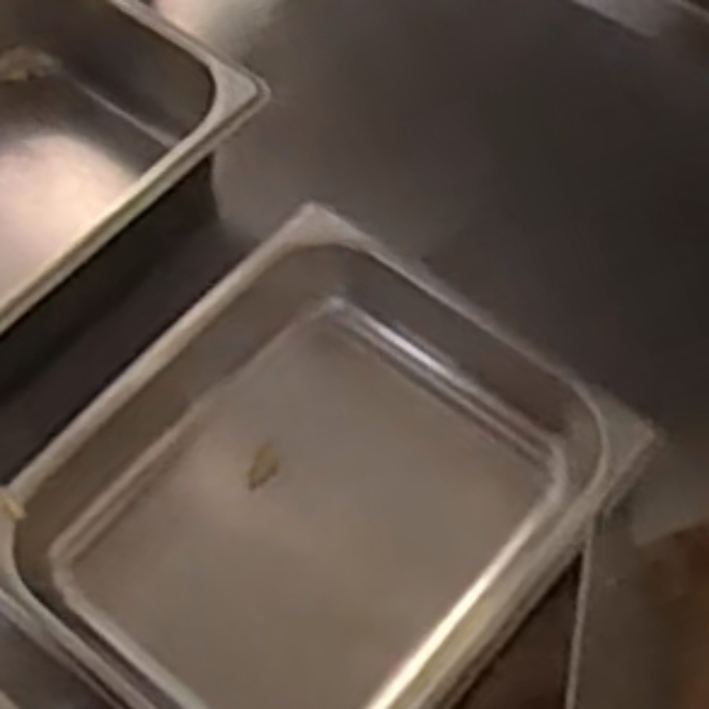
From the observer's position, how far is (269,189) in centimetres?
121.1

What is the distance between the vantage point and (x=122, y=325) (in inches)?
37.74

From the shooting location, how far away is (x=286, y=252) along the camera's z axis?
892mm

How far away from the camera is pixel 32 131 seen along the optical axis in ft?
3.360

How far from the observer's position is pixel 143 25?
3.272ft

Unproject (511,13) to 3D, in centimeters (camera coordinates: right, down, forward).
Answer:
(12.1, -26.4, 110.5)

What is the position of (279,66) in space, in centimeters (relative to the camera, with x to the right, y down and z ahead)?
(-6.4, -24.3, 119.1)

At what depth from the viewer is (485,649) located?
0.758 metres

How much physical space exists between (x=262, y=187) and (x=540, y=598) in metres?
0.551

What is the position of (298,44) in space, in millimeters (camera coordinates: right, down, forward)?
(-47, -259, 1179)

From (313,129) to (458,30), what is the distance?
0.150 meters

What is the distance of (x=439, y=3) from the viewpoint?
1126 millimetres

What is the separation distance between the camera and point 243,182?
1216 millimetres

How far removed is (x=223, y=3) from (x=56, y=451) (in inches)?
20.10

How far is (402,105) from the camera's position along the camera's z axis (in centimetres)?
116.4
